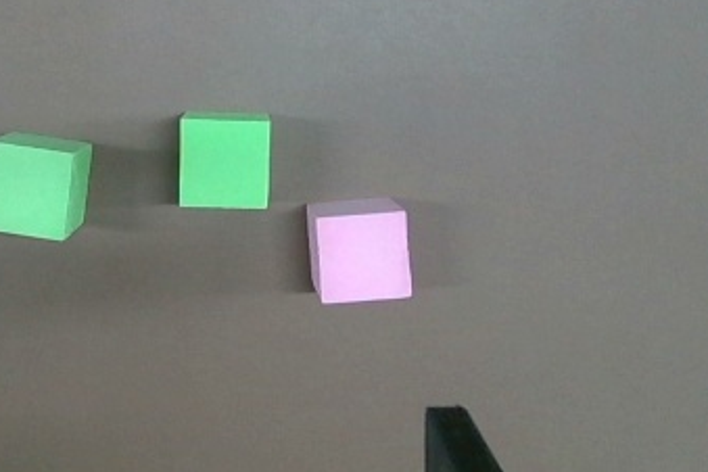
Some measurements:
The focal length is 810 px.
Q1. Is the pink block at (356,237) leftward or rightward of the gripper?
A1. right

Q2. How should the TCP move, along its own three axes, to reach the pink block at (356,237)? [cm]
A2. 9.1 to the right, 5.9 down and 37.8 forward

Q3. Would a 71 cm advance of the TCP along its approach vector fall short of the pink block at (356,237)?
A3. no

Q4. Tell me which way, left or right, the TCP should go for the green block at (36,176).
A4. left

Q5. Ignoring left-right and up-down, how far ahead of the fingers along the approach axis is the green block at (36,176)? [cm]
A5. 37.6

